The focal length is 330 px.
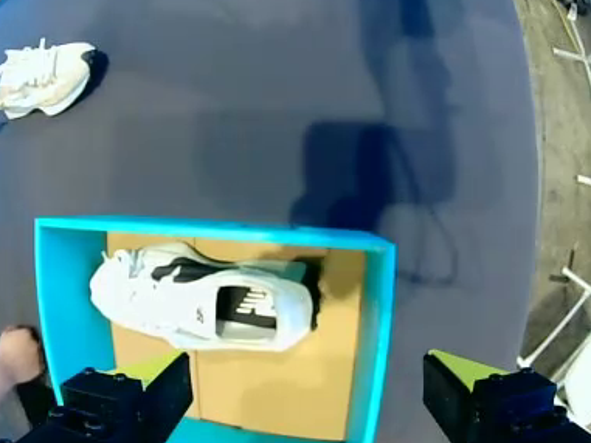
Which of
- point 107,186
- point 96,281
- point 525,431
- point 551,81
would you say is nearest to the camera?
point 525,431

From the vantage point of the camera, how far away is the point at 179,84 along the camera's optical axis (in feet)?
1.342

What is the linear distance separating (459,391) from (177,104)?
1.459 feet

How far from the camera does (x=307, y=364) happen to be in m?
0.387

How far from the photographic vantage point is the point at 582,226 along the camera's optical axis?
1.029m

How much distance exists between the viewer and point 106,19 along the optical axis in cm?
42.8

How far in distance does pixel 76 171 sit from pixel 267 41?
348mm

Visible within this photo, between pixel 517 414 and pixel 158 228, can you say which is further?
pixel 158 228

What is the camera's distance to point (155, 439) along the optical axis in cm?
6.9

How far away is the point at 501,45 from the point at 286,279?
0.441m

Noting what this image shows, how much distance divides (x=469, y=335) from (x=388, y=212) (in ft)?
0.648

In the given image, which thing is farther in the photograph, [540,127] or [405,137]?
[540,127]

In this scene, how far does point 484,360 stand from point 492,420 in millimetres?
397

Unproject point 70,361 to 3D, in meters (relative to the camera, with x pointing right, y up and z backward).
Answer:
(-0.293, -0.177, -0.322)

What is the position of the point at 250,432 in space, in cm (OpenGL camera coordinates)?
(-6.7, -29.7, -39.0)

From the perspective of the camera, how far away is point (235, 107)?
1.311 ft

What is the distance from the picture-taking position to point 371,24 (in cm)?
37.8

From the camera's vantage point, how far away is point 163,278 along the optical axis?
32.9cm

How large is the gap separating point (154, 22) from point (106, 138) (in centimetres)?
19.9

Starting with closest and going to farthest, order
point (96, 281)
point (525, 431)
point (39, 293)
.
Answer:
1. point (525, 431)
2. point (39, 293)
3. point (96, 281)

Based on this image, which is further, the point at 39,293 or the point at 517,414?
the point at 39,293

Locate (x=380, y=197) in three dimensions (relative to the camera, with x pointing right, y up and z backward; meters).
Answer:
(0.101, 0.029, -0.380)

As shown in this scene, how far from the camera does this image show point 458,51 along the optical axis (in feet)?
1.198
